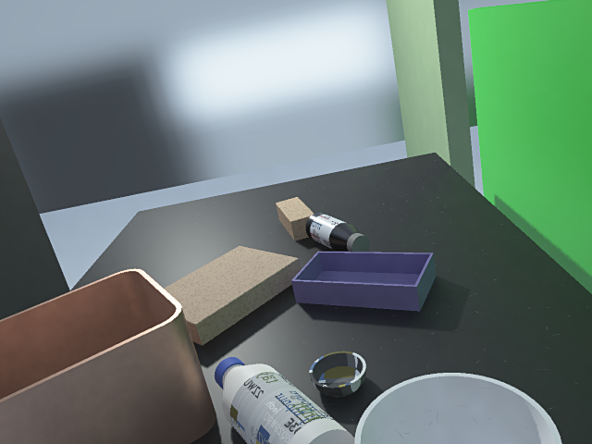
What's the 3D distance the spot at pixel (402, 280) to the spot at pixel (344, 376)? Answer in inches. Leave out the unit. 7.4
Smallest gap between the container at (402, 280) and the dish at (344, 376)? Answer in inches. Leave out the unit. 4.1
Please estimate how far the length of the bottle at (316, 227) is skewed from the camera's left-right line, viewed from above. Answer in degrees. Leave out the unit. 62
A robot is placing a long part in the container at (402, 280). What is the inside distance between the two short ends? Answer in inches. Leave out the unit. 5.9
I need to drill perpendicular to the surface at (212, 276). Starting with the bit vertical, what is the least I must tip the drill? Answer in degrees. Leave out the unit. 0
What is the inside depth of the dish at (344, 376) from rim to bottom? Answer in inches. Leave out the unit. 0.5
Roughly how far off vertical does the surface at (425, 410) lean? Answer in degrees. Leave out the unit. 22
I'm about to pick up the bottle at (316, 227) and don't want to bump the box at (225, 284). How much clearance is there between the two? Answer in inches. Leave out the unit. 2.5
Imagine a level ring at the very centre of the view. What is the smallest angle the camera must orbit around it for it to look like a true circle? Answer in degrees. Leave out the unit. 70
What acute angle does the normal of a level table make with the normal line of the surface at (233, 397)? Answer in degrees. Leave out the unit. 47
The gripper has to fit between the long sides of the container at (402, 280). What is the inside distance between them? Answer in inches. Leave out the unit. 3.0
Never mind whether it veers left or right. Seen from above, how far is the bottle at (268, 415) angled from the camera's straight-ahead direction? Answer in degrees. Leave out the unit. 29
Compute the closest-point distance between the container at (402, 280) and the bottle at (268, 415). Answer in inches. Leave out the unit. 6.2
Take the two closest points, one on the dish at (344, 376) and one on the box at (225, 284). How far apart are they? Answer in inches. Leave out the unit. 6.2
